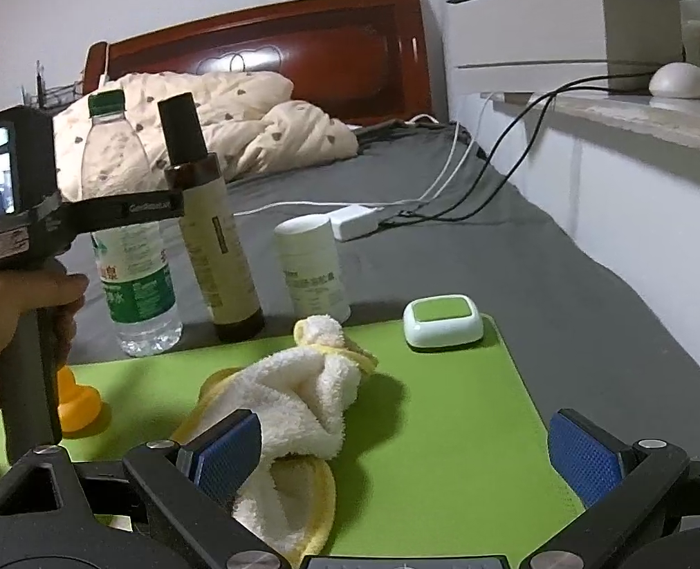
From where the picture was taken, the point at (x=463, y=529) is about 7.8 inches away.
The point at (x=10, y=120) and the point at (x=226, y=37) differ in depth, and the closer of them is the point at (x=10, y=120).
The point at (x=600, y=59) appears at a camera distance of 18.1 inches.
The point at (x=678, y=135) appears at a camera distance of 9.7 inches.
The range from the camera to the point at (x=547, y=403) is 10.6 inches.
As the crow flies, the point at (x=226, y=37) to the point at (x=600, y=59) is 71.4 inches.
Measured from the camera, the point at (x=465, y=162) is 38.7 inches away.
